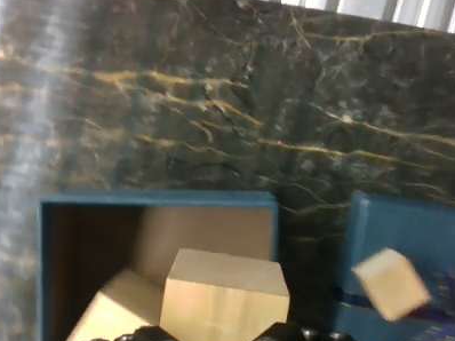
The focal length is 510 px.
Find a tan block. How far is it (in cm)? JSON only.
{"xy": [391, 283], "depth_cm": 31.4}
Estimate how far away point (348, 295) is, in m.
0.347
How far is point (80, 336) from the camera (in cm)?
33.0
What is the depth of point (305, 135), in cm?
36.9
